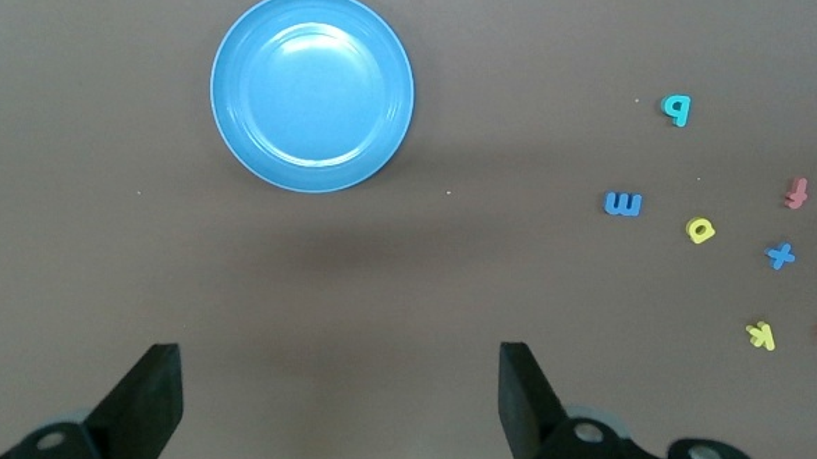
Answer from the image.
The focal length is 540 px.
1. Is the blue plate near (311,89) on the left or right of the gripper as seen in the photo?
left
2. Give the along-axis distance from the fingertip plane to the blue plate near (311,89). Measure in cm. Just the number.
38.7
